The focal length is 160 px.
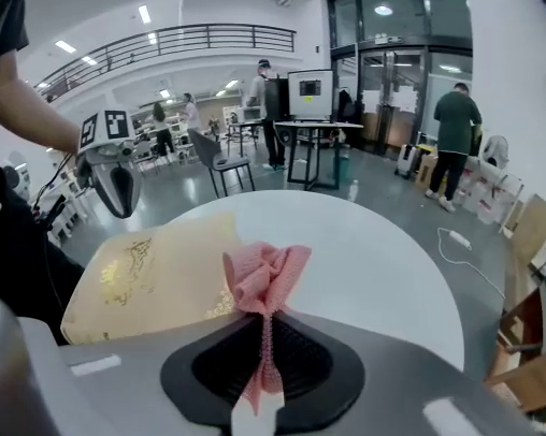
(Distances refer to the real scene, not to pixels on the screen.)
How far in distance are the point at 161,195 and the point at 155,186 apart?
62.6 centimetres

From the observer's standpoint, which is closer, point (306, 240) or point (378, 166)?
point (306, 240)

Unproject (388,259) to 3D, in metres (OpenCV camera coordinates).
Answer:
(0.185, 0.063, 0.224)

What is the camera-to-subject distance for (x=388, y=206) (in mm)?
1672

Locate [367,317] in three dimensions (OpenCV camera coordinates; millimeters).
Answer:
(114, 117, 159)

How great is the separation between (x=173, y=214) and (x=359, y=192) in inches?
89.79

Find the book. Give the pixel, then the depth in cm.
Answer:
[156,266], 16.6 cm

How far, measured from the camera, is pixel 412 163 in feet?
7.334

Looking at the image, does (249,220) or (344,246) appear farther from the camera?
(249,220)

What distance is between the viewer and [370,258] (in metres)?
0.230

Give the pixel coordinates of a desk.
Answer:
(316,147)

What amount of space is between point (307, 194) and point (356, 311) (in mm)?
277

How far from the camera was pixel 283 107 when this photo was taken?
1676mm

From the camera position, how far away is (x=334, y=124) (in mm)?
1428

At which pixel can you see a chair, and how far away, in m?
(225, 170), 1.503 m

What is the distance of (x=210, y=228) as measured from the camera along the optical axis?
0.686ft

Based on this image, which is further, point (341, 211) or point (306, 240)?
point (341, 211)

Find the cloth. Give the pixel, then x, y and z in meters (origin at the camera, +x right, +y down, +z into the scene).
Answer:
[266,276], at (-0.004, 0.036, 0.096)

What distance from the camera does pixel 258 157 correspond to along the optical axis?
3.337 m

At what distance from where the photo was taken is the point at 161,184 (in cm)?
255.7

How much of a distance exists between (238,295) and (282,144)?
2.621 meters
